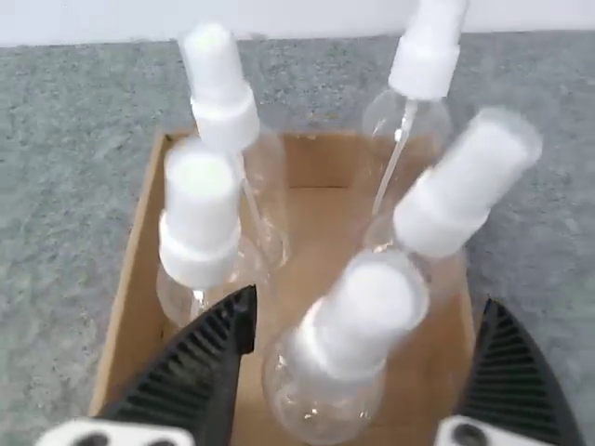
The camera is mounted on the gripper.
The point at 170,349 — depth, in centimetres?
10.7 cm.
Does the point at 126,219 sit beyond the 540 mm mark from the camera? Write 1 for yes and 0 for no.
0
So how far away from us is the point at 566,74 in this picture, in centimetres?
31.9 cm.
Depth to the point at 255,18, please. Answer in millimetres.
324 mm.
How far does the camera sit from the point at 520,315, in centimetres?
22.8 cm.
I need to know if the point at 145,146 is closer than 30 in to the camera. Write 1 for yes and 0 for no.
1
